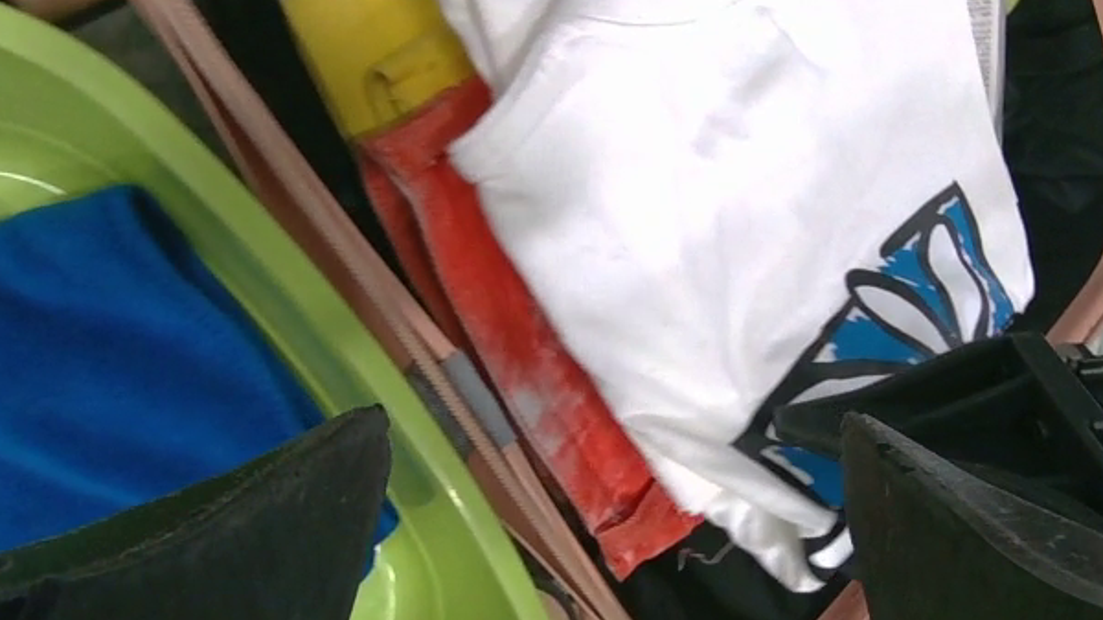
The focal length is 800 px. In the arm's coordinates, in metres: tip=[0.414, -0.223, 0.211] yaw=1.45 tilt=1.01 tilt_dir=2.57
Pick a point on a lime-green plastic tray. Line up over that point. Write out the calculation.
Lime-green plastic tray: pixel (10, 122)
Spot straight below the gripper: (455, 393)
Gap right in the image ≈ -0.099 m
Gap up in the image ≈ 0.070 m
Image right, in the arm's axes = (cos(yaw), sin(yaw)) = (cos(1.45), sin(1.45)) = (0.121, 0.993)
Image up, in the arm's axes = (-sin(yaw), cos(yaw)) = (-0.993, 0.121)
Move = gap right · image right + gap up · image up = -0.099 · (0.121, 0.993) + 0.070 · (-0.993, 0.121) = (-0.081, -0.090) m
New position = tip + move = (0.414, -0.223) + (-0.081, -0.090) = (0.333, -0.313) m
Distance to move = √((-0.081)² + (-0.090)²) = 0.121 m
Lined up before the move (within 0.02 m)? 0.121 ≥ 0.02, so no
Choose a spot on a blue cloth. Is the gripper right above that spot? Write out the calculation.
Blue cloth: pixel (79, 383)
Spot straight below the gripper: (455, 393)
Gap right in the image ≈ -0.085 m
Gap up in the image ≈ 0.001 m
Image right, in the arm's axes = (cos(yaw), sin(yaw)) = (cos(1.45), sin(1.45)) = (0.121, 0.993)
Image up, in the arm's axes = (-sin(yaw), cos(yaw)) = (-0.993, 0.121)
Move = gap right · image right + gap up · image up = -0.085 · (0.121, 0.993) + 0.001 · (-0.993, 0.121) = (-0.011, -0.084) m
New position = tip + move = (0.414, -0.223) + (-0.011, -0.084) = (0.403, -0.307) m
Distance to move = √((-0.011)² + (-0.084)²) = 0.085 m
Lined up (within 0.02 m)? 0.085 ≥ 0.02, so no
